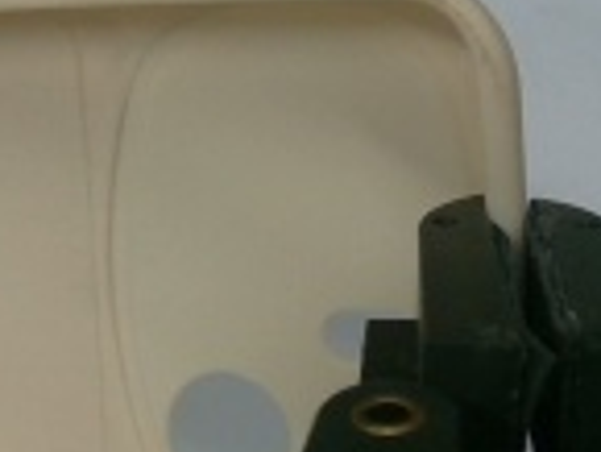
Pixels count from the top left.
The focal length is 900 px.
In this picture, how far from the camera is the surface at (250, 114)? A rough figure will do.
96 mm
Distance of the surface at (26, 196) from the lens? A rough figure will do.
108 mm
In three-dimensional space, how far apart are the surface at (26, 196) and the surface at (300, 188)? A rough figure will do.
33 mm
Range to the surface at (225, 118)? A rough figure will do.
97 mm
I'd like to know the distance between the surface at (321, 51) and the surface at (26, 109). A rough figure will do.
35 mm
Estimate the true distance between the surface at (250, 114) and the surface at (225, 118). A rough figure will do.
3 mm
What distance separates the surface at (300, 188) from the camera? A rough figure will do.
96 mm
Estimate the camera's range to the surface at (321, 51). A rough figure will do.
92 mm
